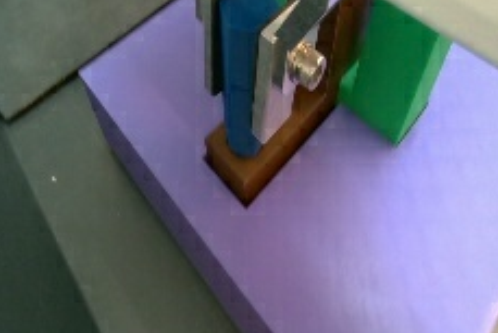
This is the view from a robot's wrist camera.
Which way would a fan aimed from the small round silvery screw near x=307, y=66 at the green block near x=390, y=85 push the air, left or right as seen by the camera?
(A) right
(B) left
A
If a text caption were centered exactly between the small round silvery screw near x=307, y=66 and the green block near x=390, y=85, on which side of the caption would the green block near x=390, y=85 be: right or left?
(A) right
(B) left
A
